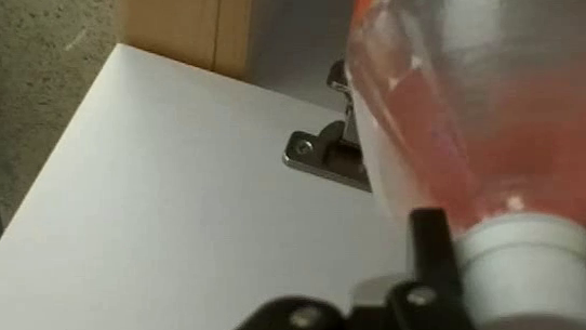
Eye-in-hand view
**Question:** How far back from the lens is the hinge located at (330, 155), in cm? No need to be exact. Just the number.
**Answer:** 39

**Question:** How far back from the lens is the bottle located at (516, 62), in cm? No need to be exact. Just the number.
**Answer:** 17

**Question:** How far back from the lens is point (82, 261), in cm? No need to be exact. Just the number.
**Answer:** 35

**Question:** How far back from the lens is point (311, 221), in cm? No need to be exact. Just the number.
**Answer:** 38

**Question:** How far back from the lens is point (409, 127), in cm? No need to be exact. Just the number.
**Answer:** 18

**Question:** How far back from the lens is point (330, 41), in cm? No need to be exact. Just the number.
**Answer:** 46

